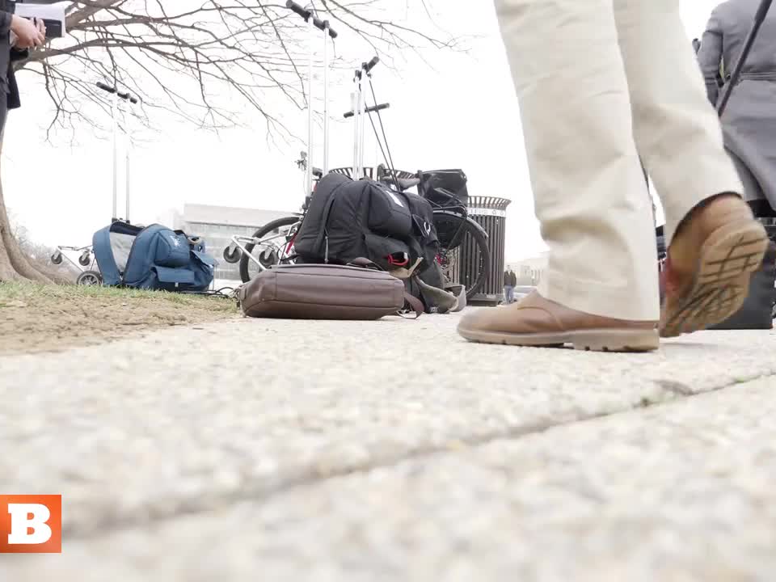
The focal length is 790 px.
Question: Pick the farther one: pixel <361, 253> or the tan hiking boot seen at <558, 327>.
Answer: The more distant is pixel <361, 253>.

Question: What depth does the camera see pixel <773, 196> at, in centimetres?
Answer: Roughly 193 centimetres from the viewpoint.

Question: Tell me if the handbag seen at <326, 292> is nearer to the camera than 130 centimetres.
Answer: nope

